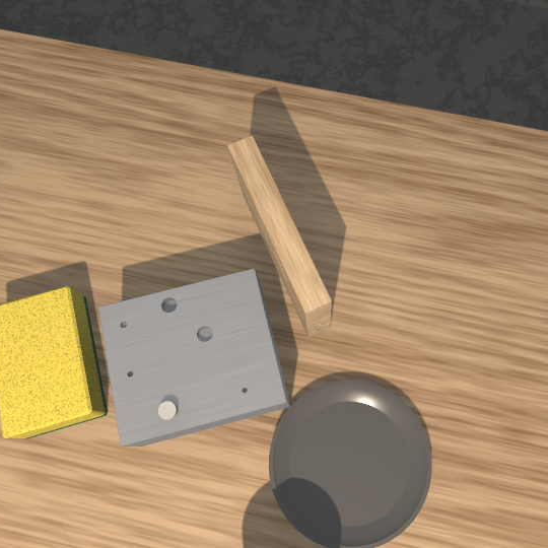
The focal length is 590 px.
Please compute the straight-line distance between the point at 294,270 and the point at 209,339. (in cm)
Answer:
9.5 cm
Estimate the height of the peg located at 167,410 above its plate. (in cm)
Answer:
0.7 cm
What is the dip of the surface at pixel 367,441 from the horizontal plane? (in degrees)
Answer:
0 degrees
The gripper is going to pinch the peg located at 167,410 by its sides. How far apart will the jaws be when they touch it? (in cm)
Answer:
1.3 cm
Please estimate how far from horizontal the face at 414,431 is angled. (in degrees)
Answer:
31 degrees
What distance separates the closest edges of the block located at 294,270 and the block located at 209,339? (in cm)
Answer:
1.9 cm
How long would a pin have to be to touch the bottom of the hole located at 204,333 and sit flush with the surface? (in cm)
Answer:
0.5 cm
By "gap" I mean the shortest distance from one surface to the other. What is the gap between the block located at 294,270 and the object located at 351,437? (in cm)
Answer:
4.3 cm
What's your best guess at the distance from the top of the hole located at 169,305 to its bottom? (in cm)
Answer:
1.0 cm
